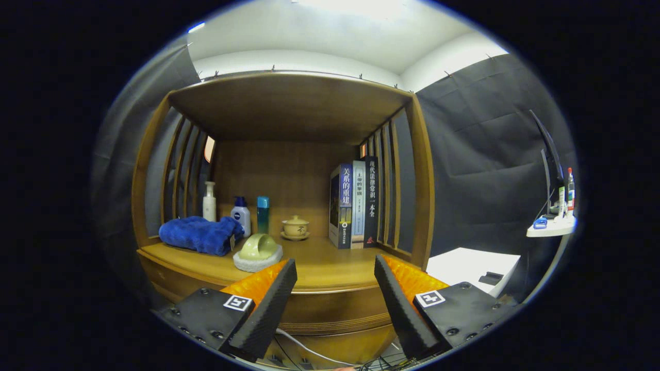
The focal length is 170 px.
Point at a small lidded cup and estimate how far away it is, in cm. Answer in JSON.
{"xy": [295, 227], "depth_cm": 48.0}
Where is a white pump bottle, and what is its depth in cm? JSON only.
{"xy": [209, 202], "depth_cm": 42.8}
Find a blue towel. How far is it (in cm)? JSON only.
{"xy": [198, 234], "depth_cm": 24.1}
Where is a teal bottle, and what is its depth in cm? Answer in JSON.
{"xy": [263, 214], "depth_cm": 47.3}
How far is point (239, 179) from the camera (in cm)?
54.0
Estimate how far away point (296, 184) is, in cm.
58.2
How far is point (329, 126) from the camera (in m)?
0.46
